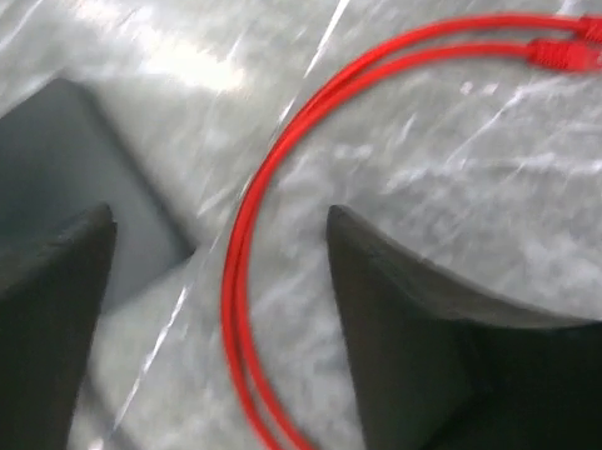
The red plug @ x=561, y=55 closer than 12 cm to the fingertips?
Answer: nope
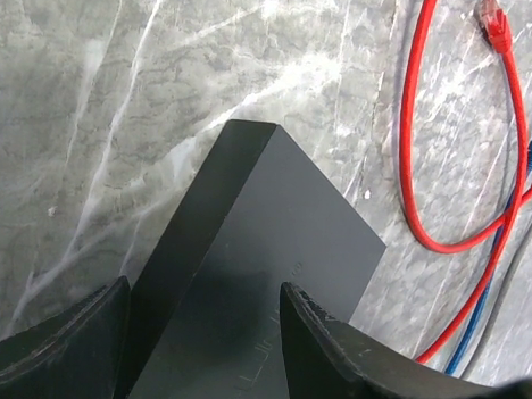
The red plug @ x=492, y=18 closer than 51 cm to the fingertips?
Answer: yep
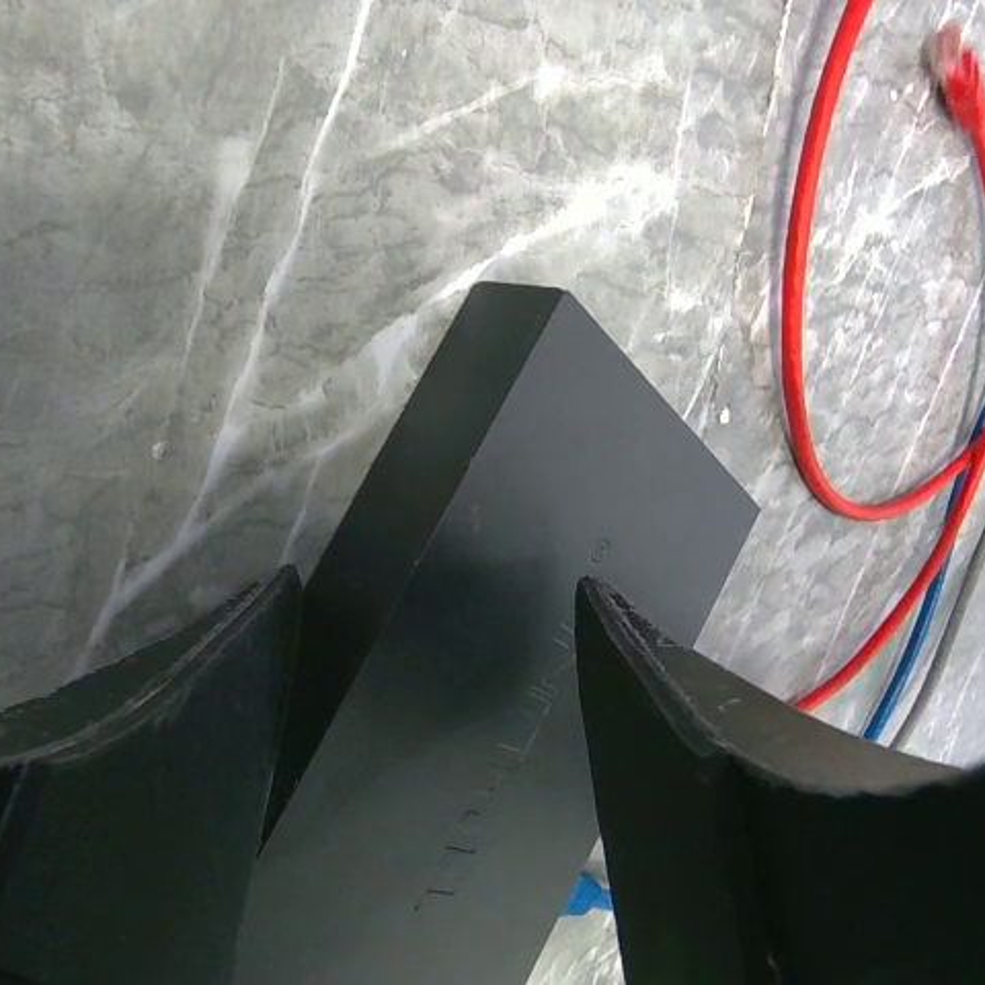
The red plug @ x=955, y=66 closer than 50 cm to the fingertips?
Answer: yep
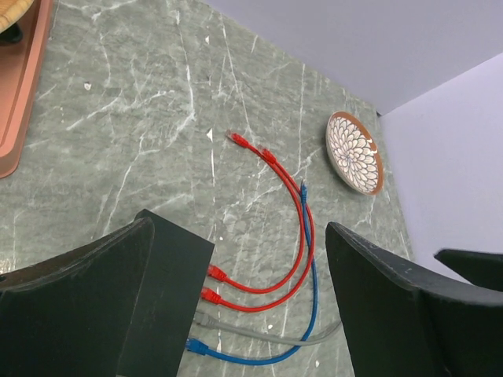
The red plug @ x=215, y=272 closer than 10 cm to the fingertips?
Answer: nope
